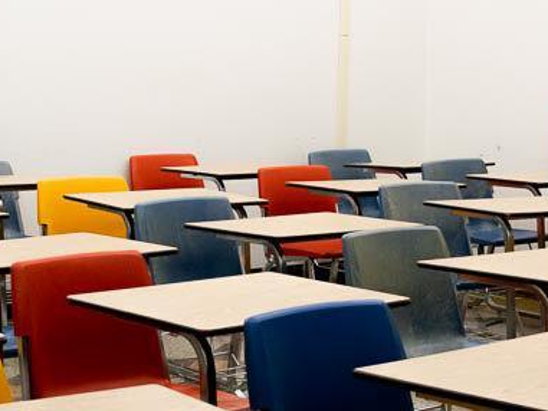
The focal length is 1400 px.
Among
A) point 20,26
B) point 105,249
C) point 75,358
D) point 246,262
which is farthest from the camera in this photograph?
point 20,26

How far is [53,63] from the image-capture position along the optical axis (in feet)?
29.2

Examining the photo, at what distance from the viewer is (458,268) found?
14.9ft

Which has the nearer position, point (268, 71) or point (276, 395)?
point (276, 395)

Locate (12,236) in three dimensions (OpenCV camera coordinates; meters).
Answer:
(-1.54, 0.18, 8.17)

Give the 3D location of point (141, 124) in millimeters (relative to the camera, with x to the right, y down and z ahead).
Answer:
(-881, -541, 9284)

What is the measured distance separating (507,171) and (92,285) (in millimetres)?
5428

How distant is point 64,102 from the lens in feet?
29.4

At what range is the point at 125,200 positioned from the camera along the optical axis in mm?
6408

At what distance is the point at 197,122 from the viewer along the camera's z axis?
9553 mm

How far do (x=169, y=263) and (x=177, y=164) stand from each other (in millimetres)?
3624

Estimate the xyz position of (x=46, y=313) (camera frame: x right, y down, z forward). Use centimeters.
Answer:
(-65, 31, 400)

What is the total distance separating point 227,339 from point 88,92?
7.56ft

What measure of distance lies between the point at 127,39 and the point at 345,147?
6.45ft

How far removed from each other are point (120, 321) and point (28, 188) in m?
3.52

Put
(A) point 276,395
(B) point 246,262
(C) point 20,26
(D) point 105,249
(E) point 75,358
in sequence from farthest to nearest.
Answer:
(C) point 20,26, (B) point 246,262, (D) point 105,249, (E) point 75,358, (A) point 276,395

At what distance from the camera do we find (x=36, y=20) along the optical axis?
8797 millimetres

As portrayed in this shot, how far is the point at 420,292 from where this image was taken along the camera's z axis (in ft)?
16.0

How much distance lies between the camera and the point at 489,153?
10102 mm

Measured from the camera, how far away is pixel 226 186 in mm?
9818

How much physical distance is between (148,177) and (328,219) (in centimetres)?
319

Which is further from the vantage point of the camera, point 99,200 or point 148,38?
point 148,38

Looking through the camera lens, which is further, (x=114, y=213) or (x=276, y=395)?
(x=114, y=213)
